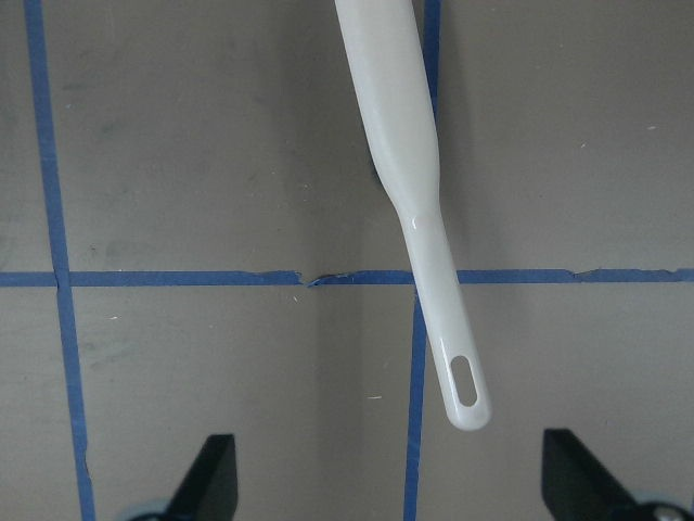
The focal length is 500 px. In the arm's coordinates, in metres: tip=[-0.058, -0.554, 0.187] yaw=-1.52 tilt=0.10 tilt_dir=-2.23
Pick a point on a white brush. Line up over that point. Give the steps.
White brush: at (380, 27)
Where the gripper would land: (347, 302)
Offset right in the picture ~ 0.014 m
Offset up in the picture ~ 0.161 m
Picture right, in the arm's axes = (cos(yaw), sin(yaw)) = (cos(-1.52), sin(-1.52)) = (0.051, -0.999)
Picture up, in the arm's axes = (-sin(yaw), cos(yaw)) = (0.999, 0.051)
Move = offset right * picture right + offset up * picture up = 0.014 * (0.051, -0.999) + 0.161 * (0.999, 0.051) = (0.162, -0.006) m
New position = tip + move = (-0.058, -0.554) + (0.162, -0.006) = (0.104, -0.560) m
Length of the move = sqrt(0.162**2 + (-0.006)**2) = 0.162 m
Lined up before moving (within 0.02 m)? 0.162 >= 0.02, so no
